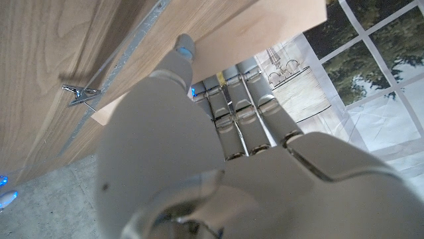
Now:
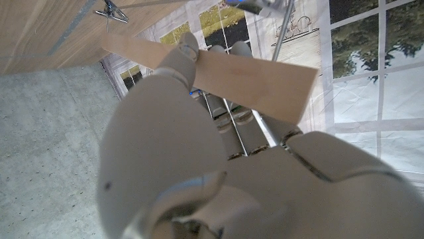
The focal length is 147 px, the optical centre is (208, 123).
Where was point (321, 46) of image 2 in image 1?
[318, 80]
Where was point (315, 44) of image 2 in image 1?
[311, 80]
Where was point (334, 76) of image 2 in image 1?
[346, 103]
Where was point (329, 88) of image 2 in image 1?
[345, 116]
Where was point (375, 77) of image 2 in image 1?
[392, 93]
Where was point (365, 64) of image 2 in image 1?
[373, 84]
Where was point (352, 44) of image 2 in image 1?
[350, 70]
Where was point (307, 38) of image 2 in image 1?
[300, 77]
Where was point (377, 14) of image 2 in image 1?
[361, 40]
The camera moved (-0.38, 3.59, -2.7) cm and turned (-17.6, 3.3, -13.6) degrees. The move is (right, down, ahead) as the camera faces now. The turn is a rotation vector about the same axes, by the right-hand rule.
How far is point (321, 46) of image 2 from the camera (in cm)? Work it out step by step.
Same point in image 1: (318, 80)
Lens distortion: small, but non-square pixels can throw off triangulation
Depth by eye: about 37.6 cm
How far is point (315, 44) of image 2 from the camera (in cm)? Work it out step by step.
Same point in image 1: (311, 80)
Lens distortion: small, but non-square pixels can throw off triangulation
Depth by eye: about 38.0 cm
